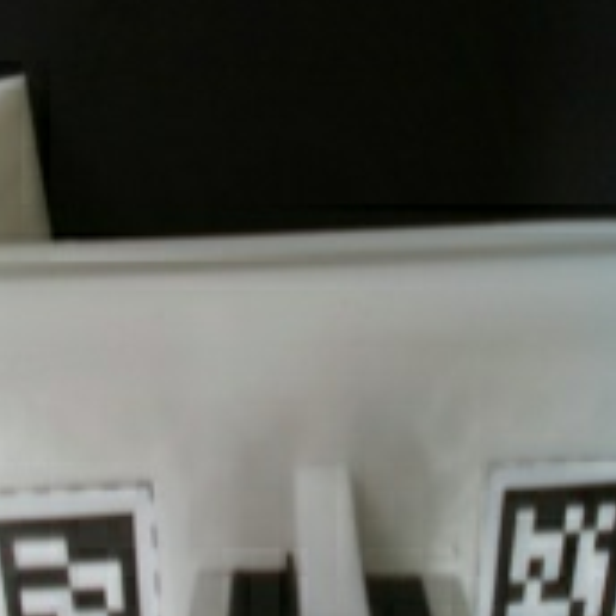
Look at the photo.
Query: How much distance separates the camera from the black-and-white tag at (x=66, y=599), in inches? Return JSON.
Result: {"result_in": 4.3}
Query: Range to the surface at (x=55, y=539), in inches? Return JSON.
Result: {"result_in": 4.2}
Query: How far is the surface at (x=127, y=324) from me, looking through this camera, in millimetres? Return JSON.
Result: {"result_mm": 97}
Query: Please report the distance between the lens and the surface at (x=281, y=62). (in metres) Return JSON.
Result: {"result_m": 0.126}
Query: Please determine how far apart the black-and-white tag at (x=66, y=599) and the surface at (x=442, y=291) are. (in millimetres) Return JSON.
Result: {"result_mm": 79}
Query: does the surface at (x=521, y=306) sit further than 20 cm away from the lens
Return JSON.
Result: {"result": false}
